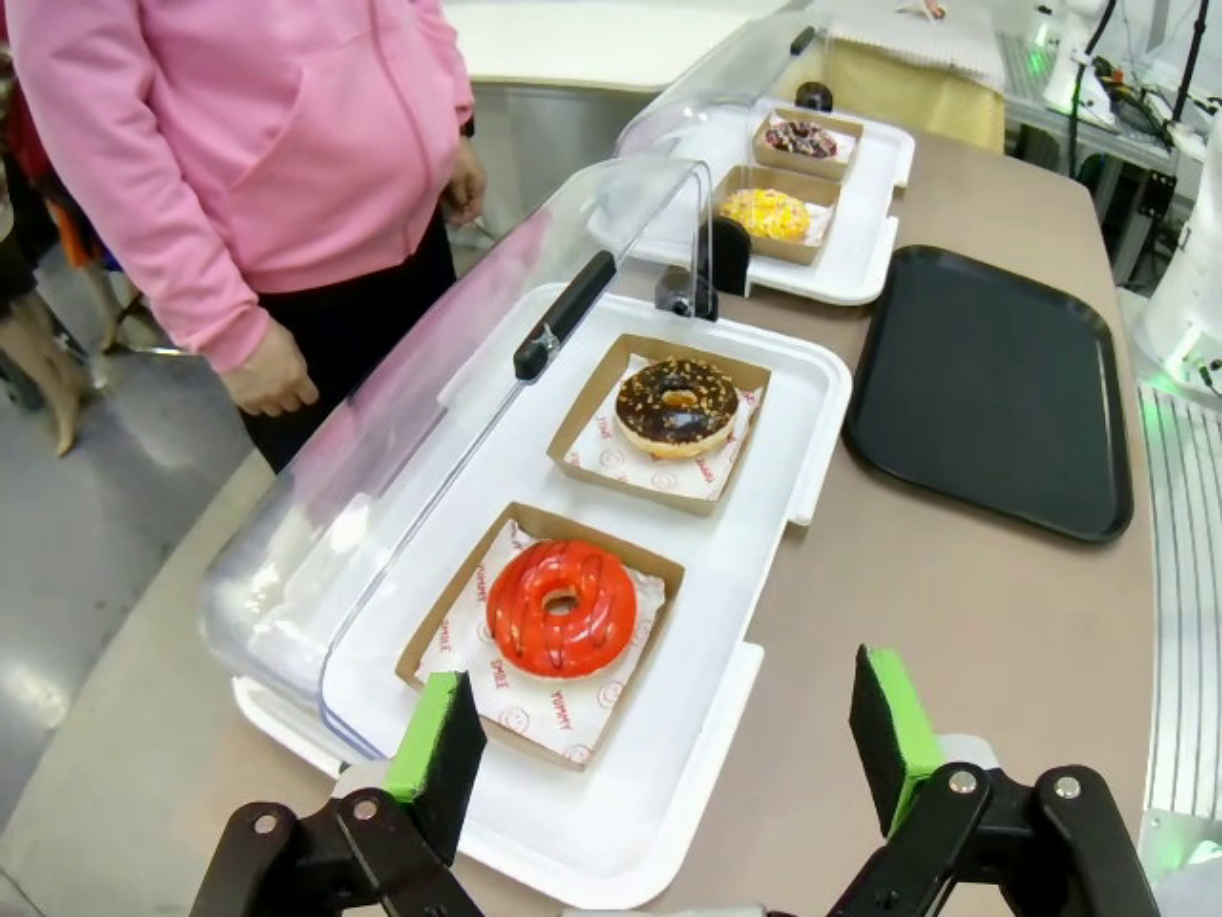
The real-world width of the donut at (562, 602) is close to nine centimetres.
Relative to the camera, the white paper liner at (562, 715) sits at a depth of forty centimetres.
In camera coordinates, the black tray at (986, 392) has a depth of fifty-six centimetres.
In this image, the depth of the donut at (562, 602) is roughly forty-three centimetres.
